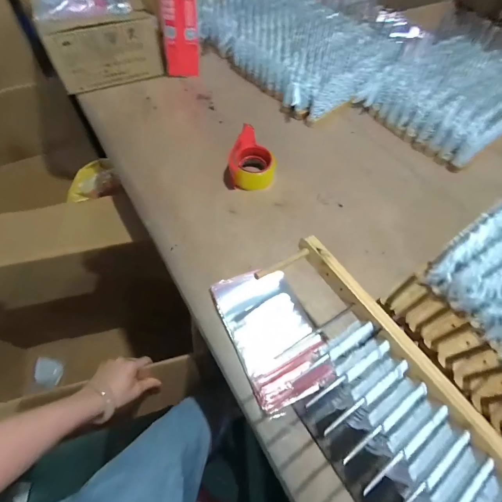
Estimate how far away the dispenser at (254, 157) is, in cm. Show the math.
Opposite edges: (247, 124), (247, 190)
True span: about 15.4 cm
Apparent span = 190 - 124 = 66 px
Focal length: about 290 px
Distance from the camera = focal length * true span / apparent span = 290 * 15.4 / 66 = 67.7 cm
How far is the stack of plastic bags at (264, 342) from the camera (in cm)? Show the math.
Opposite edges: (247, 273), (302, 399)
True span: about 22.2 cm
Apparent span = sqrt((302 - 247)^2 + (399 - 273)^2) = 137 px
Distance from the camera = focal length * true span / apparent span = 290 * 22.2 / 137 = 47.0 cm
